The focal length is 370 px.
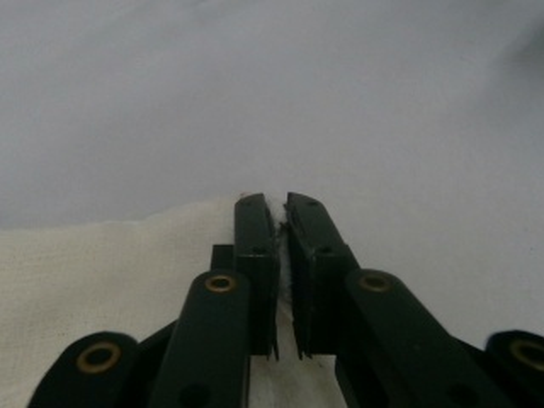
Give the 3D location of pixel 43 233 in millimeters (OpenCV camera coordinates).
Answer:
(-78, 10, 118)

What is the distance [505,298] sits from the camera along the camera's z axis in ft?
0.494

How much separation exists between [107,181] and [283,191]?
0.238 feet

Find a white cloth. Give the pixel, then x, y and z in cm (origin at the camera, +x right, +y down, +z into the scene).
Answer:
[31,288], at (-6.9, 2.4, 9.9)

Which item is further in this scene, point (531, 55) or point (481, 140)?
point (531, 55)

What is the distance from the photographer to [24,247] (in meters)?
0.108

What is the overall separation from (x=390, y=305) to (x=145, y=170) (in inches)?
4.53

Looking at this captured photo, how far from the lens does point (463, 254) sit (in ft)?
0.516

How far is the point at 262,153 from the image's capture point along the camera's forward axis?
0.165 meters

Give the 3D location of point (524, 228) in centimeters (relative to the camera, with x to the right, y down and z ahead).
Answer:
(10.9, 1.1, 16.9)

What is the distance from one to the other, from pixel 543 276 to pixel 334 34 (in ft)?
0.515

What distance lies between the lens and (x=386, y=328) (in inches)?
2.47

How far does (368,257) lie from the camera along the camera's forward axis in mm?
149

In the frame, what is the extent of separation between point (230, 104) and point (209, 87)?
15 mm

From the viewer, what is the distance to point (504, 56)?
230 millimetres

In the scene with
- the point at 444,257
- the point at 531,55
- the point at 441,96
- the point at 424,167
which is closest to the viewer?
the point at 444,257

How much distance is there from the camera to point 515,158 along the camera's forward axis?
18.9cm

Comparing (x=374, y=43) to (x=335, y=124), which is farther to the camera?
(x=374, y=43)
